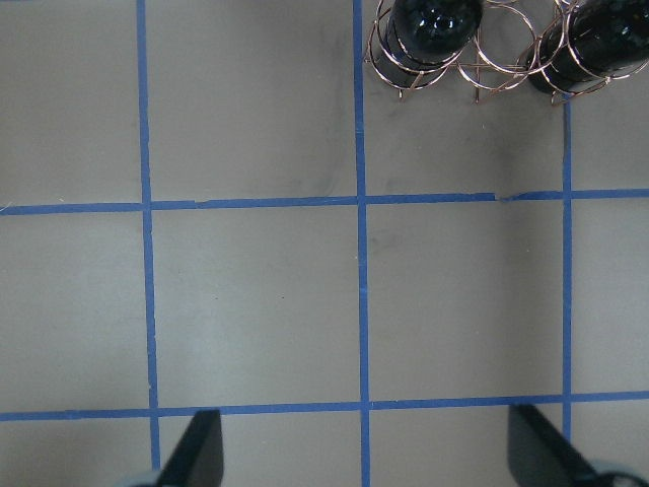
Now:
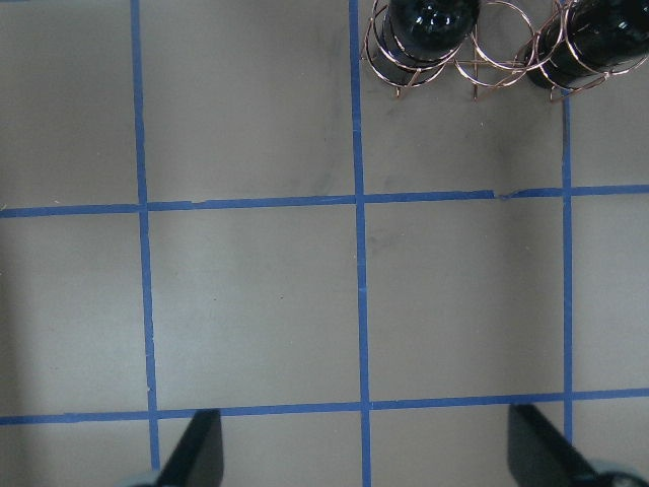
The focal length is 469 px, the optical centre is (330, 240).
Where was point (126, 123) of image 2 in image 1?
[130, 122]
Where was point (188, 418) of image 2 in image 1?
[188, 416]
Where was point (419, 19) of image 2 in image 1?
[422, 22]
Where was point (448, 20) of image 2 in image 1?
[451, 24]
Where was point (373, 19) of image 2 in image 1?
[377, 22]
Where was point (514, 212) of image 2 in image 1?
[515, 214]
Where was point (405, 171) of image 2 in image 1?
[406, 173]
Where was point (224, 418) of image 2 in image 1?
[224, 417]
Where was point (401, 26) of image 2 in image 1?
[404, 29]
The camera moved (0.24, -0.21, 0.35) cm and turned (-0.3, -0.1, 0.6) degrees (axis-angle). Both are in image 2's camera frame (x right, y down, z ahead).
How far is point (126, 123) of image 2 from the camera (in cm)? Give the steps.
In image 1: (130, 122)
Lens distortion: small
Without the rotation = (130, 122) rotated by (0.3, 0.1, -0.6) degrees = (129, 122)
Parallax in x = 129 − 126 = 3 px, too small to triangulate
Depth by eye ≈ 52.3 cm
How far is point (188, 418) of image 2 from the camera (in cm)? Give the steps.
In image 1: (188, 416)
Lens distortion: small
Without the rotation = (188, 416) rotated by (0.3, 0.1, -0.6) degrees = (191, 415)
Parallax in x = 191 − 188 = 3 px, too small to triangulate
Depth by eye ≈ 54.2 cm
